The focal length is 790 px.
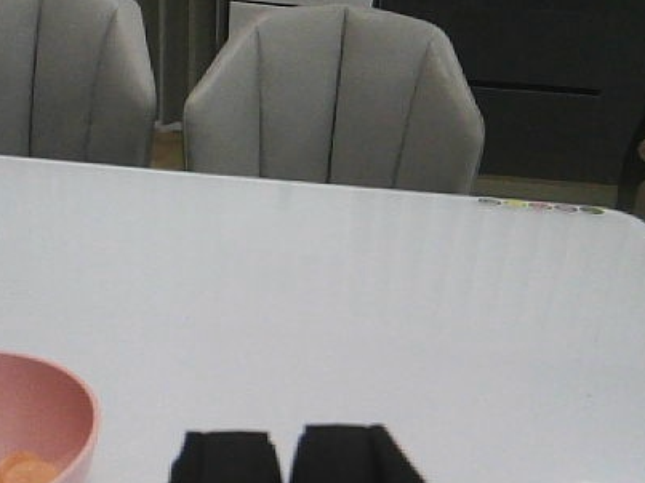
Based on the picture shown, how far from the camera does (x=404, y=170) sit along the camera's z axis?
128.6cm

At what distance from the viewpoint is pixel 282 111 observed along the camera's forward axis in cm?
130.5

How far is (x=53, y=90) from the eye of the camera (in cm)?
134.7

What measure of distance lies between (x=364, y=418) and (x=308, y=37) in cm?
95.6

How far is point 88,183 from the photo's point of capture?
85.1 cm

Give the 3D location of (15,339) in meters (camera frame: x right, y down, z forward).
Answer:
(-0.206, 0.066, 0.516)

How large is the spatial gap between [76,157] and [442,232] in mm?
778

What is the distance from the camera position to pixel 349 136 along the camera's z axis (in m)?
1.318

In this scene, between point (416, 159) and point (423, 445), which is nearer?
point (423, 445)

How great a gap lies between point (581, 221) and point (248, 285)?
421mm

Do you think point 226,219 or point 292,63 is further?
point 292,63

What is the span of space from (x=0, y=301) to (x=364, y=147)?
2.717ft

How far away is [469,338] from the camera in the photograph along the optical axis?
23.16 inches

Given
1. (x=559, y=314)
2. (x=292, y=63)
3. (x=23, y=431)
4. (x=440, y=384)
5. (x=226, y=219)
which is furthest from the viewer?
(x=292, y=63)

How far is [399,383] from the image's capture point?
20.30 inches

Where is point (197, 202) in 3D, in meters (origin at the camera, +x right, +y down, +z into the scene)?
(-0.131, -0.041, 0.821)

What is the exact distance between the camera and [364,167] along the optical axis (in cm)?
131.4

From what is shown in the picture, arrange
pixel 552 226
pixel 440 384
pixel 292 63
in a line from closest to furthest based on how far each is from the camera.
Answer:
1. pixel 440 384
2. pixel 552 226
3. pixel 292 63

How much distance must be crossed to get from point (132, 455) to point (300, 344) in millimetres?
167

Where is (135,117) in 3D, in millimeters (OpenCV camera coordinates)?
(-299, -198, 1250)

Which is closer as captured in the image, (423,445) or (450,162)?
(423,445)

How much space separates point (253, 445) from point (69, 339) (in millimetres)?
453

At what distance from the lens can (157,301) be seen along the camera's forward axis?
592mm
